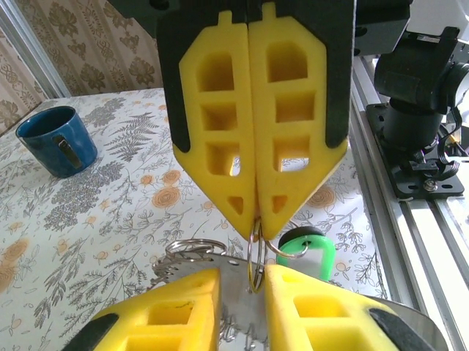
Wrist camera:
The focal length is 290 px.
So how long's the blue mug at (54, 134)?
4.6 inches
Would the blue mug at (54, 134) go between two walls 7.2 inches apart?
yep
depth from camera for the blue mug at (54, 134)
16.1 inches
